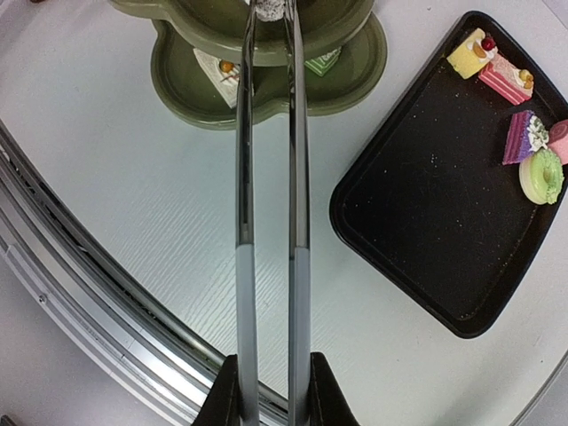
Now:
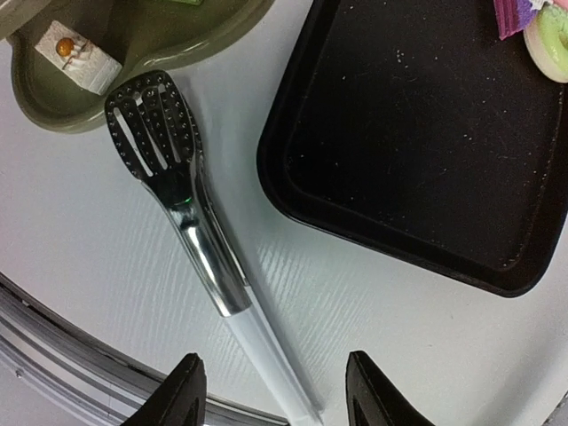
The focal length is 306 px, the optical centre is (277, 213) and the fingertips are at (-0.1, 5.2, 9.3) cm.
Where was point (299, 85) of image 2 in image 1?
[369, 157]
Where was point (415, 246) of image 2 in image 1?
[407, 282]
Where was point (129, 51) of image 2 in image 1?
[261, 86]
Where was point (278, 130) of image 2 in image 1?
[350, 181]
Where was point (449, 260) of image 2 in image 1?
[426, 298]
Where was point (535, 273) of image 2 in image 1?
[482, 327]
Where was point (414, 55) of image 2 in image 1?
[442, 160]
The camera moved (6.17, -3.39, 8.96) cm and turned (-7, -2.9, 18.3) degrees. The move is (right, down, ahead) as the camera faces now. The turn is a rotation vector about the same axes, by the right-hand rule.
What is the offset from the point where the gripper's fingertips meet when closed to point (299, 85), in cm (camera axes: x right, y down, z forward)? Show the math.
Match in image 1: (369, 157)
Lens distortion: small
Corrected for the turn = (369, 157) rotated by (7, 2.9, -18.3) degrees = (360, 86)
Shift in x = 360 - 299 = 61 px
Pixels from centre = 360 - 277 = 83 px
Depth = (focal length × move right - pixels from centre × move ahead) / shift = (306 × 6.17 - 83 × 8.96) / 61 = (1888.02 - 743.68) / 61 = 1144.34 / 61 = 18.8 cm
Right of the camera ≈ 1.4 cm
Down from the camera ≈ -8.4 cm
From the fingertips = (right, down, depth) - fingertips = (1.4, -8.4, 18.8) - (-0.1, 5.2, 9.3) = (1.5, -13.6, 9.5) cm
Between the fingers? no
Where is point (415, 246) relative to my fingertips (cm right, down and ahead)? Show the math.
Match in image 1: (407, 282)
Lens distortion: noticeable, but triangulation still works here
Corrected for the turn = (407, 282) rotated by (7, 2.9, -18.3) degrees = (433, 198)
Shift in y = 198 - 246 = -48 px
Pixels from centre = 198 - 213 = -15 px
Depth = (focal length × move down - pixels from centre × move ahead) / shift = (306 × (-3.39) - (-15) × 8.96) / (-48) = (-1037.34 - (-134.4)) / (-48) = -902.94 / (-48) = 18.8 cm
Right of the camera ≈ 9.2 cm
Down from the camera ≈ 2.2 cm
From the fingertips = (right, down, depth) - fingertips = (9.2, 2.2, 18.8) - (-0.1, 5.2, 9.3) = (9.3, -3.0, 9.5) cm
Between the fingers? no
